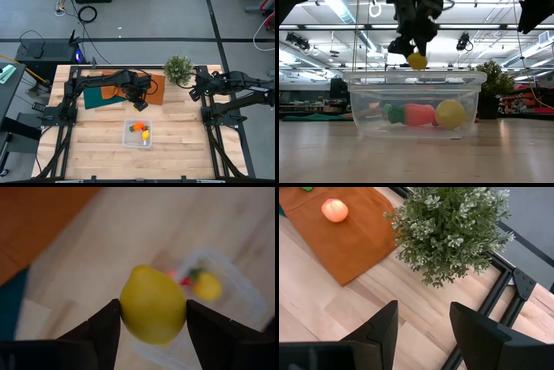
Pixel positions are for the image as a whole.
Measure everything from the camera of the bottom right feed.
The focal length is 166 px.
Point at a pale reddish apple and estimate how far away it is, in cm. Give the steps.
Position in the image: (334, 210)
Edges: (327, 218), (342, 202)
Span in the image = √((342 - 327)² + (218 - 202)²) = 22 px
Actual span ≈ 5.0 cm
Distance from the camera = focal length × actual span / span in the image = 166 × 5.0 / 22 = 37.7 cm
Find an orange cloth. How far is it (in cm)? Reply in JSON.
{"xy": [354, 243], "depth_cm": 39.2}
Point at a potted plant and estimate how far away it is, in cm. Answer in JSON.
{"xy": [451, 228], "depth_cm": 23.2}
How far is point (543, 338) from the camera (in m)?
0.385
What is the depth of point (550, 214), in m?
1.685
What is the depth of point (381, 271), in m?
0.388
